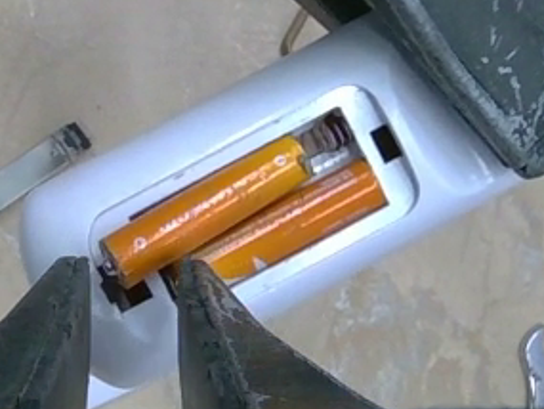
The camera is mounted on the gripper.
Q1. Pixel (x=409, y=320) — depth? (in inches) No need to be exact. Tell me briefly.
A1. The distance from the camera to pixel (x=409, y=320) is 15 in.

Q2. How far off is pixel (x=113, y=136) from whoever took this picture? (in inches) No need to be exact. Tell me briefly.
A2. Pixel (x=113, y=136) sits 13 in from the camera.

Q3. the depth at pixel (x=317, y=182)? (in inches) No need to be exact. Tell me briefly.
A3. In camera coordinates, pixel (x=317, y=182) has a depth of 6 in.

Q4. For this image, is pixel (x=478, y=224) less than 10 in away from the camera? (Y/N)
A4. N

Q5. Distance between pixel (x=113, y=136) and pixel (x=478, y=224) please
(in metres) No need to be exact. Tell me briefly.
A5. The distance separating pixel (x=113, y=136) and pixel (x=478, y=224) is roughly 0.17 m.

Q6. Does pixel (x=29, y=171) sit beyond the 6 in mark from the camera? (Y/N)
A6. Y

